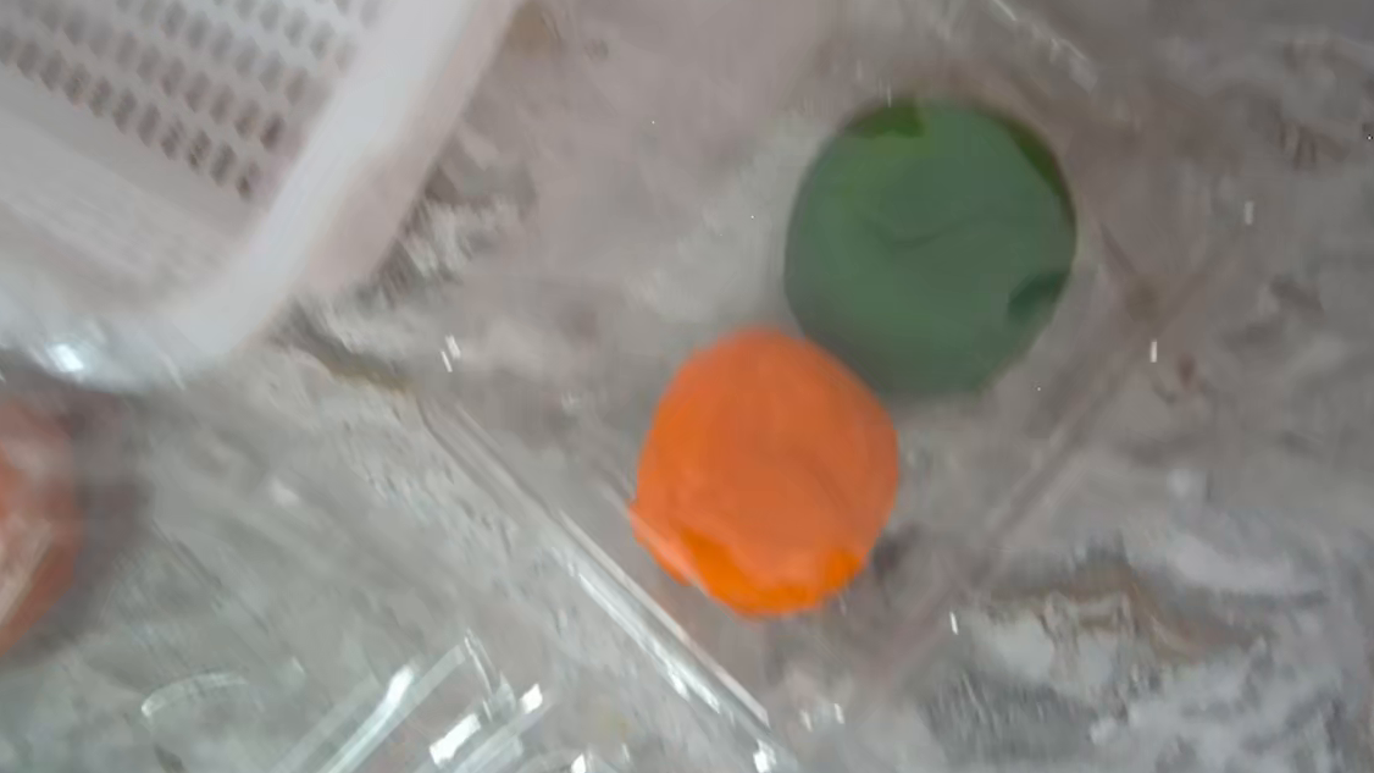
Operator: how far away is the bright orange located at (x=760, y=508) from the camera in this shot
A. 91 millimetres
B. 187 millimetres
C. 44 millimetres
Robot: B.
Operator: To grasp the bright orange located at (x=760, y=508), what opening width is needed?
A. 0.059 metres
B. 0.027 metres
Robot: A.
